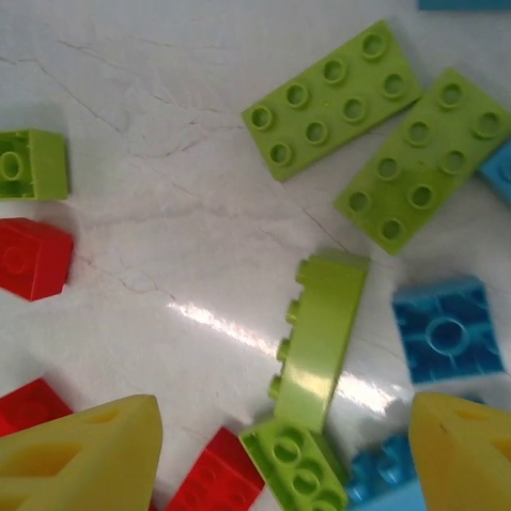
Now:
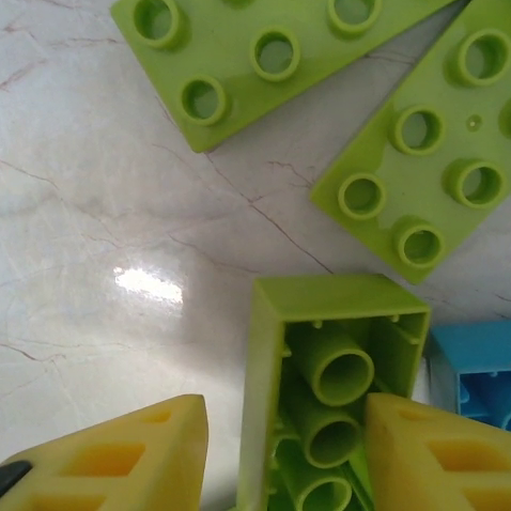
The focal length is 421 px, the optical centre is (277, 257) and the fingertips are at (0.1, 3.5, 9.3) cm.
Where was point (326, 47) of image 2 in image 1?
[341, 129]
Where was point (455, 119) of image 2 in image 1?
[409, 163]
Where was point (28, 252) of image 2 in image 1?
[183, 236]
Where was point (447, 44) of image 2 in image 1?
[402, 126]
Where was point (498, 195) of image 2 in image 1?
[431, 201]
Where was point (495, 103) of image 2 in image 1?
[429, 154]
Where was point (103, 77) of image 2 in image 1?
[233, 144]
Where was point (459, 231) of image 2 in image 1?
[413, 222]
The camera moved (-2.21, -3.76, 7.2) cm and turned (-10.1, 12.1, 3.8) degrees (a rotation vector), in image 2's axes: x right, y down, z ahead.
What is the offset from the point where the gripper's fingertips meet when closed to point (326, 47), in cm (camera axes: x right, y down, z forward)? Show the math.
Match in image 1: (341, 129)
Lens distortion: small
With the camera's turn undone = (341, 129) rotated by (10.1, -12.1, -3.8) degrees = (241, 42)
Disparity in x = 241 - 326 = -85 px
Pixels from centre = 241 - 277 = -36 px
Depth = (focal length × move right - pixels from centre × move ahead) / disparity = (421 × (-2.21) - (-36) × 7.2) / (-85) = (-930.41 - (-259.2)) / (-85) = -671.21 / (-85) = 7.9 cm
Right of the camera = (x - centre x) × depth / focal length = (326 - 277) × 7.9 / 421 = 0.9 cm
Down from the camera = (y - centre y) × depth / focal length = (47 - 257) × 7.9 / 421 = -3.9 cm
Offset = (right, down, depth) - fingertips = (0.9, -3.9, 7.9) - (0.1, 3.5, 9.3) = (0.8, -7.4, -1.4) cm
Would closing now pinch that exact spot? no
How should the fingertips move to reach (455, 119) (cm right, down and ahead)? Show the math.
Match in image 1: (409, 163)
Lens distortion: small
With the camera's turn undone = (409, 163) rotated by (10.1, -12.1, -3.8) degrees = (312, 81)
Disparity in x = 312 - 455 = -143 px
Pixels from centre = 312 - 277 = 35 px
Depth = (focal length × move right - pixels from centre × move ahead) / disparity = (421 × (-2.21) - 35 × 7.2) / (-143) = (-930.41 - 252) / (-143) = -1182.41 / (-143) = 8.3 cm
Right of the camera = (x - centre x) × depth / focal length = (455 - 277) × 8.3 / 421 = 3.5 cm
Down from the camera = (y - centre y) × depth / focal length = (119 - 257) × 8.3 / 421 = -2.7 cm
Offset = (right, down, depth) - fingertips = (3.5, -2.7, 8.3) - (0.1, 3.5, 9.3) = (3.4, -6.2, -1.0) cm
Would closing now pinch that exact spot? no
